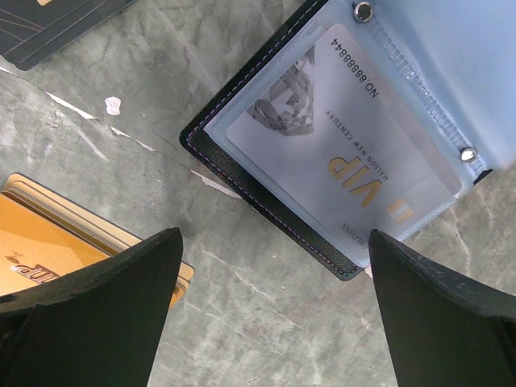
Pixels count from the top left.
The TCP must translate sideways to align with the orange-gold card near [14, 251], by 0.111 metres left.
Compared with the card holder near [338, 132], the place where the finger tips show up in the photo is lower.
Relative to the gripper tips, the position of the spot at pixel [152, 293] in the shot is lower.
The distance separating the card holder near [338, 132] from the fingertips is 0.052 metres.
